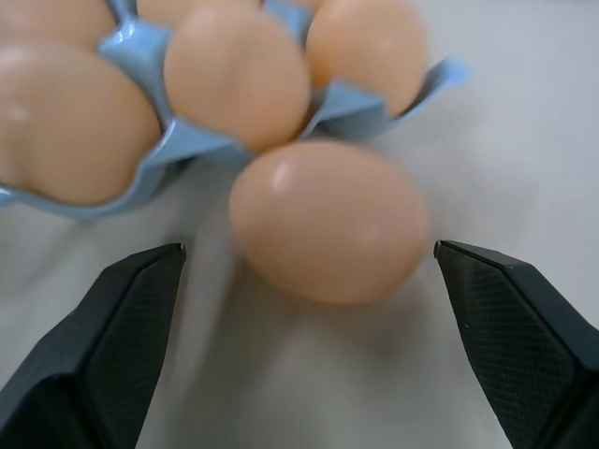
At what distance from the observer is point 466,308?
0.085 m

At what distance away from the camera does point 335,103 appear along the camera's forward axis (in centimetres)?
10.1

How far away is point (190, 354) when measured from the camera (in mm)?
95

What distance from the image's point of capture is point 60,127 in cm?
8.0

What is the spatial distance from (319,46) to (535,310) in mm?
87

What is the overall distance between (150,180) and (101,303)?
4.0 centimetres

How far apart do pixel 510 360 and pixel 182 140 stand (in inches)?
3.32

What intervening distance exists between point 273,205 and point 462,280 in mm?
48

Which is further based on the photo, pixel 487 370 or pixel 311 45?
pixel 311 45

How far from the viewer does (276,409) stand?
8.9 cm

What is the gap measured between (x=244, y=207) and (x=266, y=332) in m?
0.037

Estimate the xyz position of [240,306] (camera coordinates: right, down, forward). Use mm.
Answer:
(-15, 23, 102)

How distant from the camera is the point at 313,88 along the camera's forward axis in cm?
10.5

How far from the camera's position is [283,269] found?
0.081m

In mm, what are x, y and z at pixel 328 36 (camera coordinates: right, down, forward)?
(10, -53, 106)

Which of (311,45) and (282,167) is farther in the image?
(311,45)

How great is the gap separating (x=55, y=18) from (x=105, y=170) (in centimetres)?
5.2

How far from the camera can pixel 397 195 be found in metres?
0.082

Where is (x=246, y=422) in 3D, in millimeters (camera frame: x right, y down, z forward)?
(-11, 47, 87)

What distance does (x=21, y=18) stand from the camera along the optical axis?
0.099 metres
